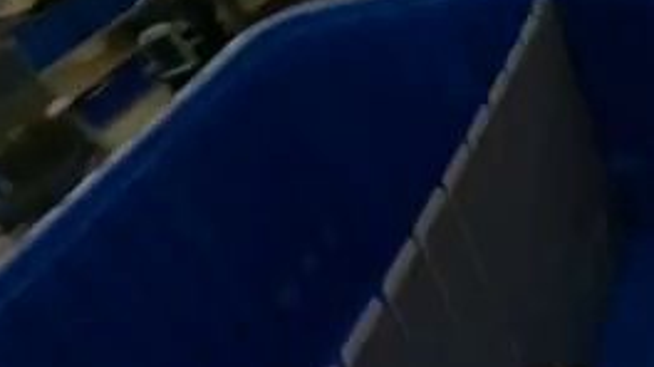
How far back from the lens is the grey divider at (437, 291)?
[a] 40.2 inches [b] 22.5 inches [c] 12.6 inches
c
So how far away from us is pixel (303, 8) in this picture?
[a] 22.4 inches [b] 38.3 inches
a
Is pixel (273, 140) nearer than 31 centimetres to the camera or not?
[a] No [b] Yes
a
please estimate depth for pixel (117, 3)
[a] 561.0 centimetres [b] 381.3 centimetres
a
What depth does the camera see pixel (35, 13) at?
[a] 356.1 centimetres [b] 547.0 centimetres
b
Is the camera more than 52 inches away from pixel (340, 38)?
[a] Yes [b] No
b
